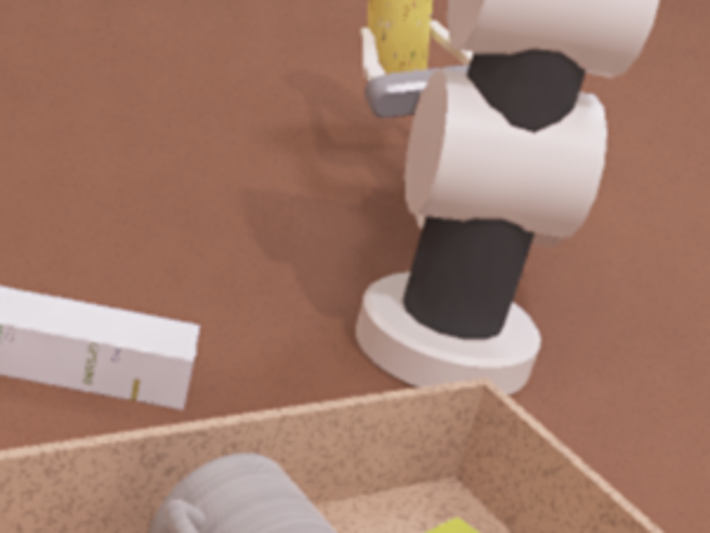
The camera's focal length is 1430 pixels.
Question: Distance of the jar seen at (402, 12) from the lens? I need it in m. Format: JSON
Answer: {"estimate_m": 1.368}

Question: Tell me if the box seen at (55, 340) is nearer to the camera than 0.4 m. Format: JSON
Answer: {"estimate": false}

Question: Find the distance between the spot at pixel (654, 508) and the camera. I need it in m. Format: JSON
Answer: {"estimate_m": 0.961}

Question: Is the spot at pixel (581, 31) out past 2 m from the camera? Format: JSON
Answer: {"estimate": false}

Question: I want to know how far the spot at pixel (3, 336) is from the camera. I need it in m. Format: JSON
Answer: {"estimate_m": 0.904}

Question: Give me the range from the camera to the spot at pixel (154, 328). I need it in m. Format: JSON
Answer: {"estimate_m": 0.938}

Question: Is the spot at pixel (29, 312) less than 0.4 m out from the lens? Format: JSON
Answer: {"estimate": false}

